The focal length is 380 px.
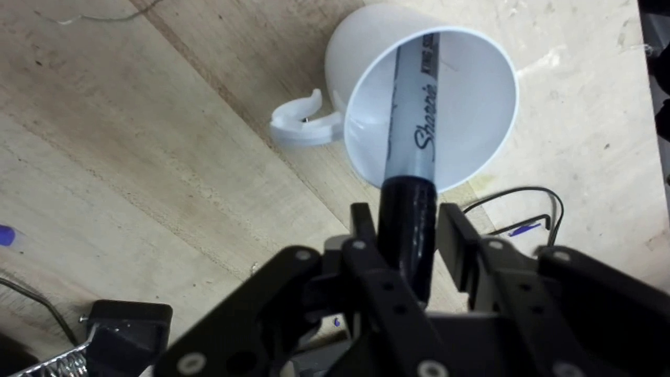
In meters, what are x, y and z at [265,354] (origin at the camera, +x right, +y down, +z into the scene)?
(-0.016, 0.036, 0.084)

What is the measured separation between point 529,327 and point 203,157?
7.92 inches

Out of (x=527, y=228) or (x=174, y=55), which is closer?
(x=174, y=55)

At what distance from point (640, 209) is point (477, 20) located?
0.794 feet

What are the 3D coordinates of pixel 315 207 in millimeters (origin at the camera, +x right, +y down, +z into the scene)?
(-15, 13, 269)

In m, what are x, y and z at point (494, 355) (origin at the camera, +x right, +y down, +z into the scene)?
(0.034, 0.036, 0.084)

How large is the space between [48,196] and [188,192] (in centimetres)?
7.9

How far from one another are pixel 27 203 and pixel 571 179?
14.71 inches

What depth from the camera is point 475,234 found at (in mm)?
137

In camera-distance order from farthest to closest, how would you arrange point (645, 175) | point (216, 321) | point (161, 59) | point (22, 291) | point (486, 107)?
1. point (645, 175)
2. point (22, 291)
3. point (161, 59)
4. point (486, 107)
5. point (216, 321)

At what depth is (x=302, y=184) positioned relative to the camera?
0.26 meters

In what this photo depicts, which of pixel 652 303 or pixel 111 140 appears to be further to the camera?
pixel 111 140

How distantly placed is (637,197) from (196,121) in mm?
350

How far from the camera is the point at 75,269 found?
26.4 centimetres

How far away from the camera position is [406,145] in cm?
15.6

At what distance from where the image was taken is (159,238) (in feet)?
0.86

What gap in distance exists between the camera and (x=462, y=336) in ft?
0.29

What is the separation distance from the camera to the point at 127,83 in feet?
0.67

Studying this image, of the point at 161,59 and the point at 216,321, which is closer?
the point at 216,321

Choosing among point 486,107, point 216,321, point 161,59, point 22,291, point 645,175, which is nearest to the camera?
point 216,321

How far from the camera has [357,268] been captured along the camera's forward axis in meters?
0.11

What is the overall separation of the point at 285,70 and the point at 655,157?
0.960ft

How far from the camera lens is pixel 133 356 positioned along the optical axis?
0.30 meters
